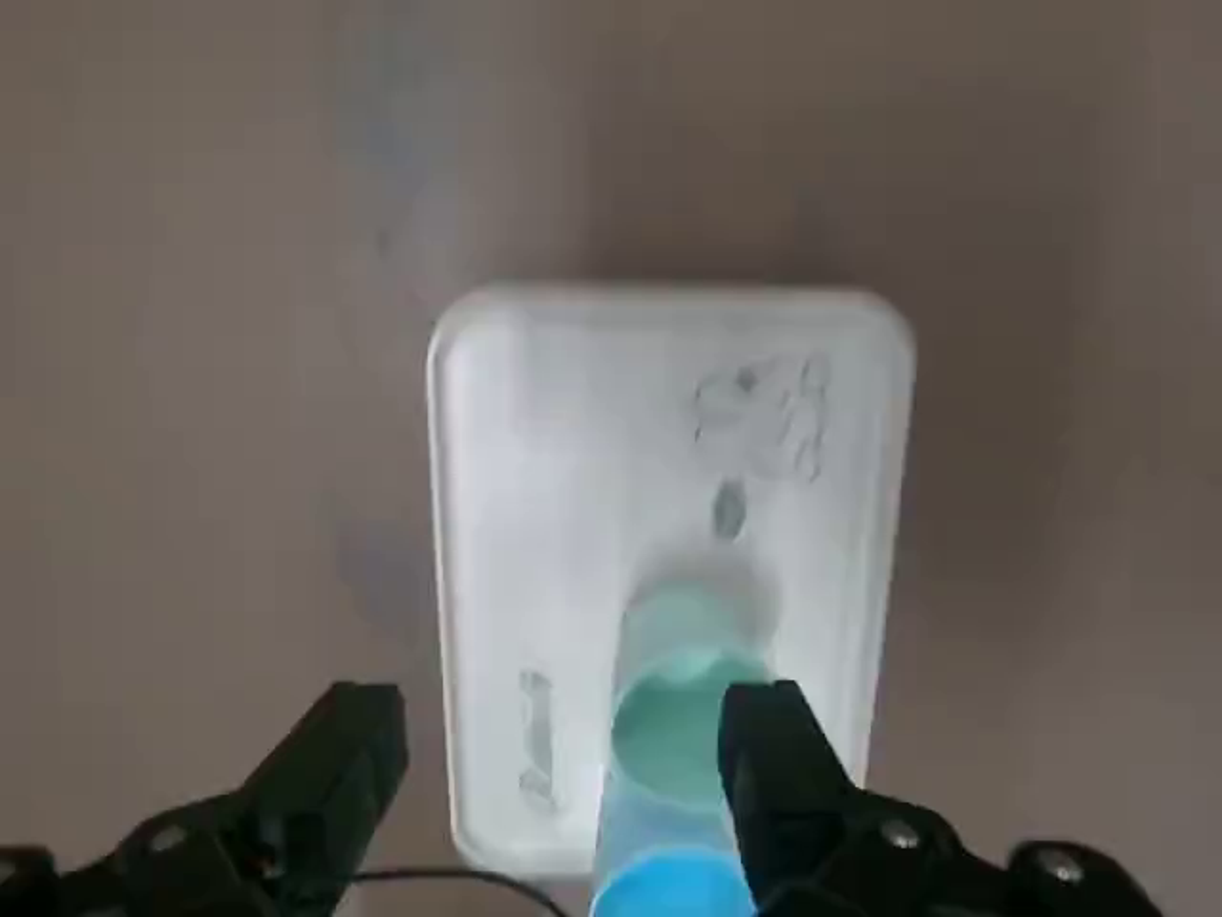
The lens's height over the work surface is 34cm.
